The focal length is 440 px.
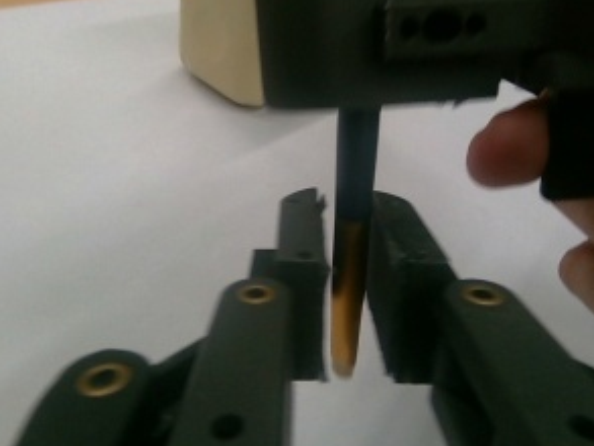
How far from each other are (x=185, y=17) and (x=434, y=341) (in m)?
0.28

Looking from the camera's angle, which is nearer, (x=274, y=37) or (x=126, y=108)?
(x=274, y=37)

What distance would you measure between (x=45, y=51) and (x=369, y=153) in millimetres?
312

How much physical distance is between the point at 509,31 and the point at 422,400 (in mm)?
161

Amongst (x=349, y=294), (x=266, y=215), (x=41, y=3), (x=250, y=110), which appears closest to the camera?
(x=349, y=294)

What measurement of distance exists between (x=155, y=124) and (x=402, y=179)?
164 mm

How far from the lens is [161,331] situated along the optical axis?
184 millimetres

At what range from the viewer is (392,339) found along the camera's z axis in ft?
0.27

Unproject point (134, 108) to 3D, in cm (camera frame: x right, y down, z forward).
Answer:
(-10.5, -7.4, 28.4)

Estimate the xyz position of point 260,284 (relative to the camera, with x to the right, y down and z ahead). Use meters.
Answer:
(-0.006, 0.011, 0.077)

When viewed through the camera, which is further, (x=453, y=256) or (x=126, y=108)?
(x=126, y=108)

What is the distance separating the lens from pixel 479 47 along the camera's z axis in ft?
0.22

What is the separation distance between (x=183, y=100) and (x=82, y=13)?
5.60 inches

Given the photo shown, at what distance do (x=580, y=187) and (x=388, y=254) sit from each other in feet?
0.18

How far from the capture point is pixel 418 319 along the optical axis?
3.17 inches

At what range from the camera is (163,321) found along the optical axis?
18.7 centimetres

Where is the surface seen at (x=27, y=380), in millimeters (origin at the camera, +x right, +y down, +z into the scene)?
(-98, 57, 160)

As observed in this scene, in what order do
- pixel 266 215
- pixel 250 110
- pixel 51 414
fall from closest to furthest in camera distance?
pixel 51 414 < pixel 266 215 < pixel 250 110

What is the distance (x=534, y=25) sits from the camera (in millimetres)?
66

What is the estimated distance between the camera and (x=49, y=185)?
0.23 metres

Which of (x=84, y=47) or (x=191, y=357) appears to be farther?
(x=84, y=47)

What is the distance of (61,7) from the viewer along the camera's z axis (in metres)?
0.36

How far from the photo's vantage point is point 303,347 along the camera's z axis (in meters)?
0.08
